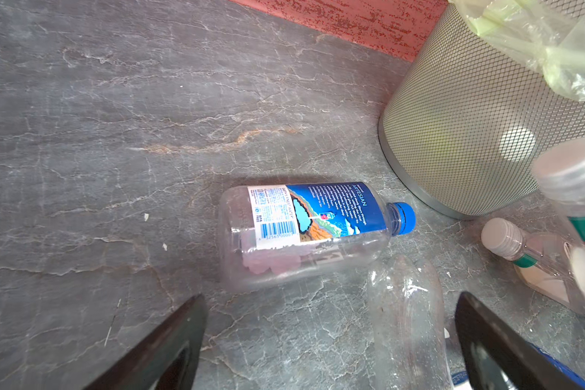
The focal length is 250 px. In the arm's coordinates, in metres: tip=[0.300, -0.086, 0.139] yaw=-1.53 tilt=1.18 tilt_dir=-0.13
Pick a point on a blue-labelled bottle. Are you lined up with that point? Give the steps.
Blue-labelled bottle: at (305, 225)
Going straight down, the gripper lands at: (264, 347)
Gap right in the image ≈ 0.008 m
Gap up in the image ≈ 0.062 m
Image right, in the arm's axes = (cos(yaw), sin(yaw)) = (cos(-1.53), sin(-1.53)) = (0.041, -0.999)
Image up, in the arm's axes = (-sin(yaw), cos(yaw)) = (0.999, 0.041)
Move = gap right * image right + gap up * image up = 0.008 * (0.041, -0.999) + 0.062 * (0.999, 0.041) = (0.062, -0.005) m
Target = tip + move = (0.300, -0.086) + (0.062, -0.005) = (0.362, -0.091) m
Length of the move = sqrt(0.062^2 + (-0.005)^2) = 0.062 m
Lined up (within 0.02 m)? 0.062 >= 0.02, so no
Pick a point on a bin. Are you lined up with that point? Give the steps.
Bin: at (479, 116)
Going straight down, the gripper lands at: (264, 347)
Gap right in the image ≈ 0.164 m
Gap up in the image ≈ 0.170 m
Image right, in the arm's axes = (cos(yaw), sin(yaw)) = (cos(-1.53), sin(-1.53)) = (0.041, -0.999)
Image up, in the arm's axes = (-sin(yaw), cos(yaw)) = (0.999, 0.041)
Move = gap right * image right + gap up * image up = 0.164 * (0.041, -0.999) + 0.170 * (0.999, 0.041) = (0.177, -0.157) m
Target = tip + move = (0.300, -0.086) + (0.177, -0.157) = (0.477, -0.243) m
Length of the move = sqrt(0.177^2 + (-0.157)^2) = 0.237 m
Lined up (within 0.02 m)? 0.237 >= 0.02, so no
